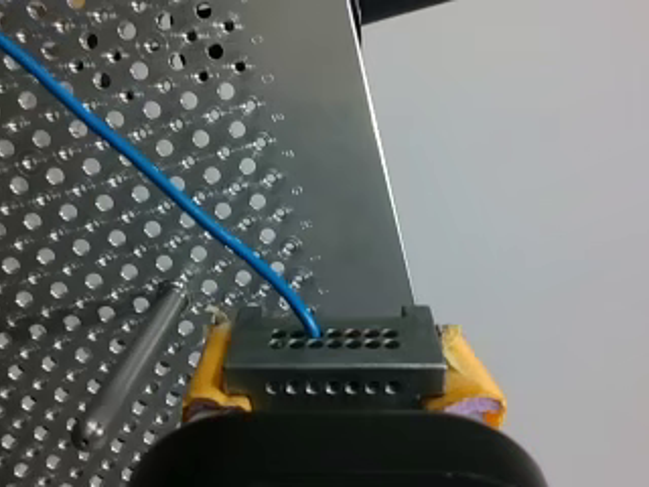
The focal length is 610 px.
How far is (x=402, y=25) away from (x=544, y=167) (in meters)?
0.112

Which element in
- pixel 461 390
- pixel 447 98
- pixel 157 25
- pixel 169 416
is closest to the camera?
pixel 461 390

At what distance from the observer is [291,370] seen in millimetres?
112

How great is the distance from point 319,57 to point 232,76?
0.153ft

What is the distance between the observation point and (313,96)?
1.075 feet

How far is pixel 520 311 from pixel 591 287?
0.044 meters

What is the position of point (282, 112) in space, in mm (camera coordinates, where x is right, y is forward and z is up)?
(-22, 329, 70)

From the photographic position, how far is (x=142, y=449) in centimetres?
36.6

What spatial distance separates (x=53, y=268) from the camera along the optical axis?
0.339 metres

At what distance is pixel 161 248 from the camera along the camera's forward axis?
34.1cm

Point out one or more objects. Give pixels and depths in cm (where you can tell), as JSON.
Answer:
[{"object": "blue cable", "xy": [142, 169]}, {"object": "round steel post", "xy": [128, 376], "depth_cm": 23.4}, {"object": "black connector block", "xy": [337, 356], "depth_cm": 11.4}]

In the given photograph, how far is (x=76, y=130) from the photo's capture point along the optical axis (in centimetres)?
32.5

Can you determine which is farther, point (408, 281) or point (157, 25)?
point (408, 281)

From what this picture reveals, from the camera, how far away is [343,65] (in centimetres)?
32.5

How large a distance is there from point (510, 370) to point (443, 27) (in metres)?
0.204

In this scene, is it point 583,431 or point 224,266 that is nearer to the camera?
point 224,266

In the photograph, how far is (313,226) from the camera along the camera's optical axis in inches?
13.50

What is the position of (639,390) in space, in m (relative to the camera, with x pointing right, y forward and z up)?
(0.198, 0.382, -0.092)
